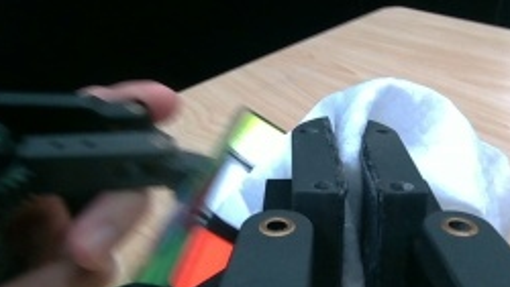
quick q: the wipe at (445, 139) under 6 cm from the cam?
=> Nope.
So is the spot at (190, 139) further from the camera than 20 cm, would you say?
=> Yep.
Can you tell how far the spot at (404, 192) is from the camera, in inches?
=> 2.8
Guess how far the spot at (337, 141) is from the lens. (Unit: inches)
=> 3.8
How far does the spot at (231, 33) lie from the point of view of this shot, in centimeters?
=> 114.7
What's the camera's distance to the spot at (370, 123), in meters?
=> 0.100
